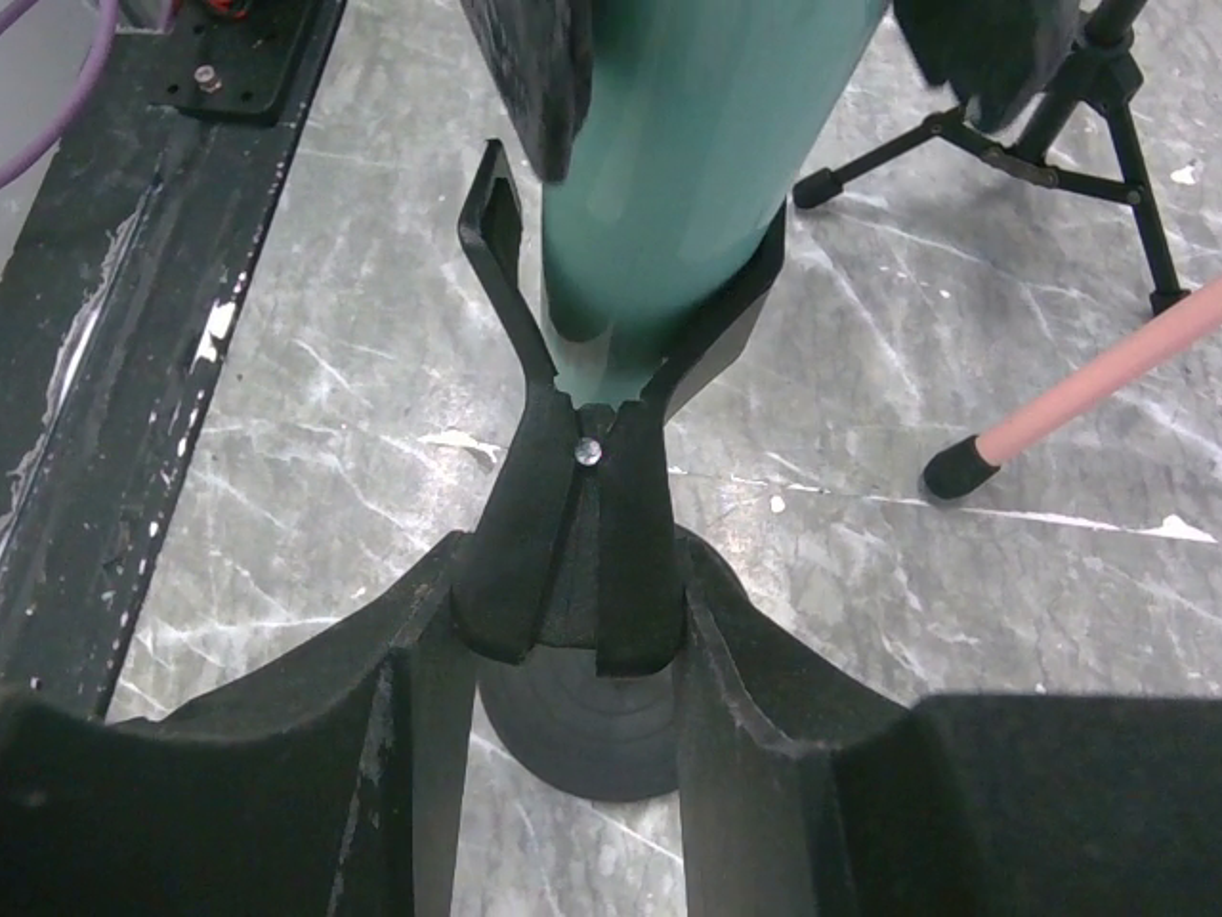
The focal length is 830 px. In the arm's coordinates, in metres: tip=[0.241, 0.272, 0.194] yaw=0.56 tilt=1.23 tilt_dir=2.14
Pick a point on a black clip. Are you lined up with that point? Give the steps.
Black clip: pixel (566, 577)
Spot straight below the gripper: (574, 558)
Offset right in the image ≈ 0.001 m
Offset up in the image ≈ -0.009 m
Image right, in the arm's axes = (cos(yaw), sin(yaw)) = (cos(0.56), sin(0.56)) = (0.847, 0.531)
Image up, in the arm's axes = (-sin(yaw), cos(yaw)) = (-0.531, 0.847)
Move = offset right × image right + offset up × image up = 0.001 × (0.847, 0.531) + (-0.009) × (-0.531, 0.847) = (0.006, -0.007) m
Target = tip + move = (0.241, 0.272) + (0.006, -0.007) = (0.247, 0.265) m
Length of the move = √(0.006² + (-0.007)²) = 0.009 m
Lined up (within 0.02 m)? 0.009 < 0.02, so yes
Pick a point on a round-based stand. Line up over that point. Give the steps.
Round-based stand: pixel (583, 725)
Spot straight below the gripper: (574, 558)
Offset right in the image ≈ -0.010 m
Offset up in the image ≈ -0.020 m
Image right, in the arm's axes = (cos(yaw), sin(yaw)) = (cos(0.56), sin(0.56)) = (0.847, 0.531)
Image up, in the arm's axes = (-sin(yaw), cos(yaw)) = (-0.531, 0.847)
Move = offset right × image right + offset up × image up = -0.010 × (0.847, 0.531) + (-0.020) × (-0.531, 0.847) = (0.002, -0.022) m
Target = tip + move = (0.241, 0.272) + (0.002, -0.022) = (0.243, 0.250) m
Length of the move = √(0.002² + (-0.022)²) = 0.022 m
Lined up before the move (within 0.02 m)? 0.022 ≥ 0.02, so no
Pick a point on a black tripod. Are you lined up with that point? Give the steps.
Black tripod: pixel (1100, 77)
Spot straight below the gripper: (574, 558)
Offset right in the image ≈ 0.191 m
Offset up in the image ≈ 0.212 m
Image right, in the arm's axes = (cos(yaw), sin(yaw)) = (cos(0.56), sin(0.56)) = (0.847, 0.531)
Image up, in the arm's axes = (-sin(yaw), cos(yaw)) = (-0.531, 0.847)
Move = offset right × image right + offset up × image up = 0.191 × (0.847, 0.531) + 0.212 × (-0.531, 0.847) = (0.049, 0.281) m
Target = tip + move = (0.241, 0.272) + (0.049, 0.281) = (0.290, 0.553) m
Length of the move = √(0.049² + 0.281²) = 0.285 m
Lined up (within 0.02 m)? 0.285 ≥ 0.02, so no
